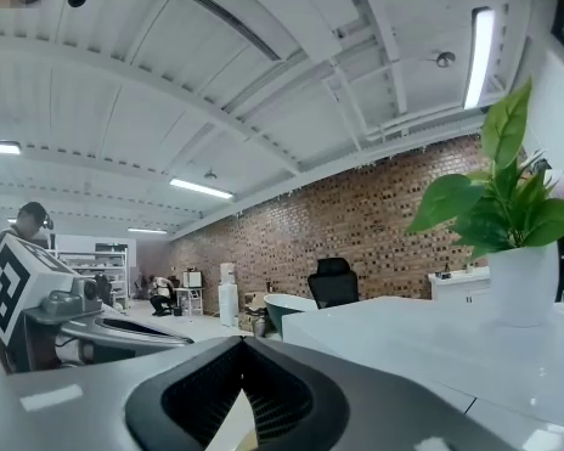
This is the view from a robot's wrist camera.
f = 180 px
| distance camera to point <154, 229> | 4.33 m |
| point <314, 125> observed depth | 2.45 m |
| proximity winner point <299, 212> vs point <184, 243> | point <299, 212> |
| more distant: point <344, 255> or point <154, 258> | point <154, 258> |
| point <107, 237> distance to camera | 3.66 m |
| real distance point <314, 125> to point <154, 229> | 4.59 m |
